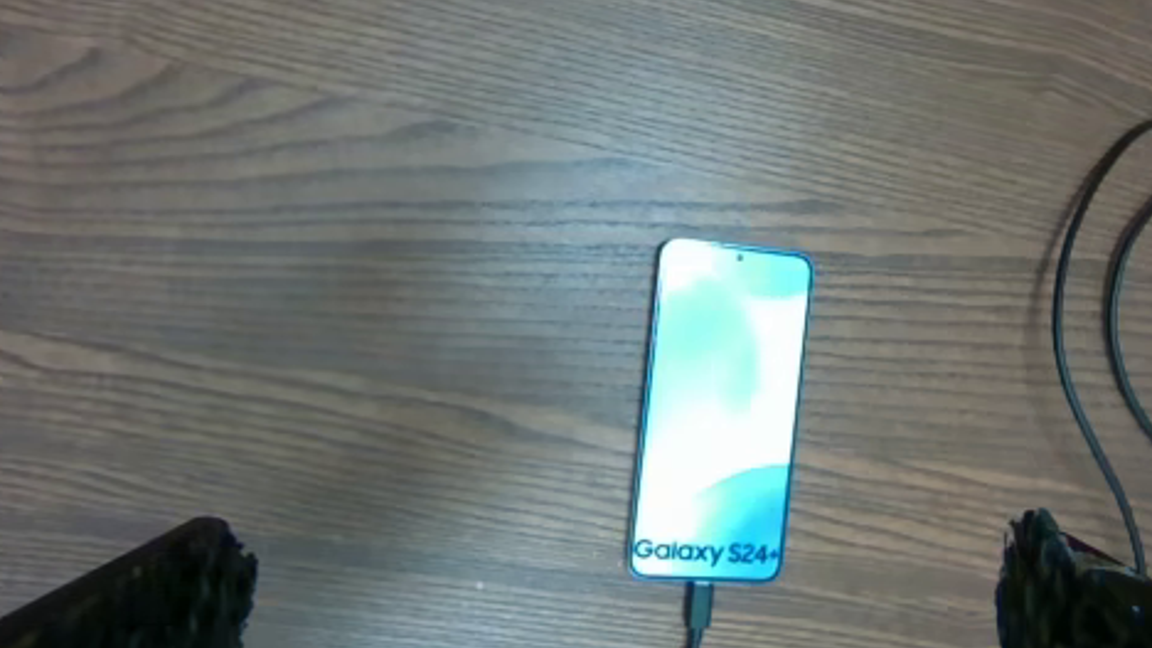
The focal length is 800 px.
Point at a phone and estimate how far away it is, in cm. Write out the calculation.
Location: (727, 331)
Edge pixels: (702, 581), (738, 245)
Span in pixels = √((738 - 702)² + (581 - 245)²) = 338 px
True span ≈ 15.9 cm
Distance = focal length × true span / span in pixels = 800 × 15.9 / 338 = 37.6 cm
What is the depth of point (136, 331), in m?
0.335
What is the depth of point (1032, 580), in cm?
9.3
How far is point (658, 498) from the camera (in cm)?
37.2
